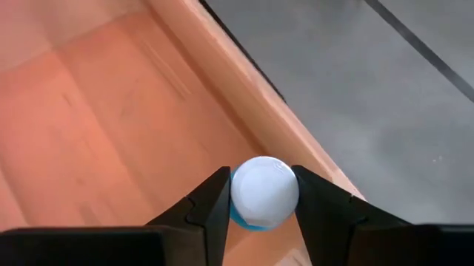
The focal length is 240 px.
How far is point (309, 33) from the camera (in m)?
1.289
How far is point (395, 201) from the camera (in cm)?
105.3
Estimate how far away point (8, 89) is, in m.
0.198
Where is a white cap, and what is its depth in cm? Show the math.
Location: (264, 187)
Edge pixels: (264, 157), (264, 226)
Apparent size = 226 - 157 = 69 px
Actual size: about 2.6 cm
Depth = focal length * actual size / apparent size = 240 * 2.6 / 69 = 9.0 cm
